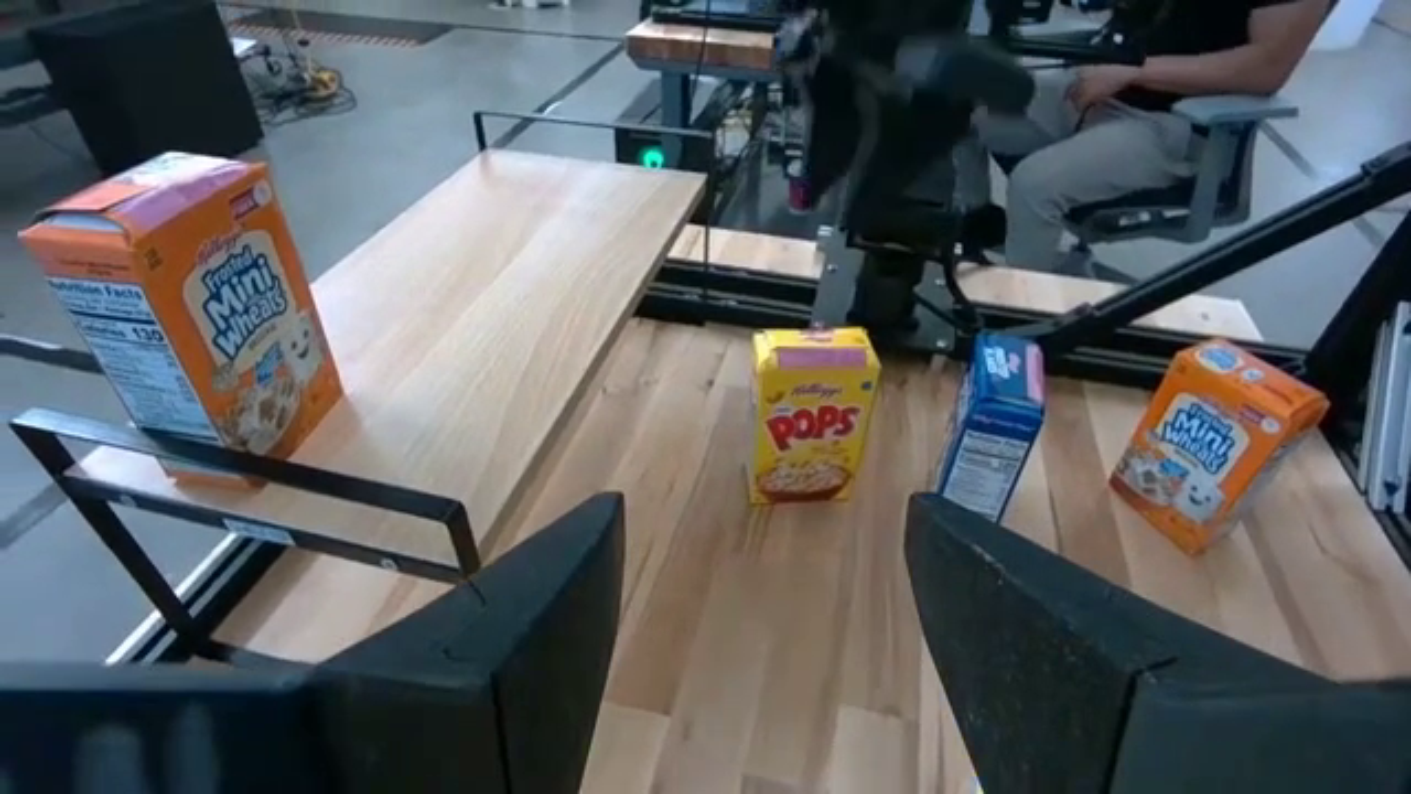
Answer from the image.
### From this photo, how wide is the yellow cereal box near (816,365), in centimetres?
7.2 centimeters

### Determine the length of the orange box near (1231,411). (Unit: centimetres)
12.9 centimeters

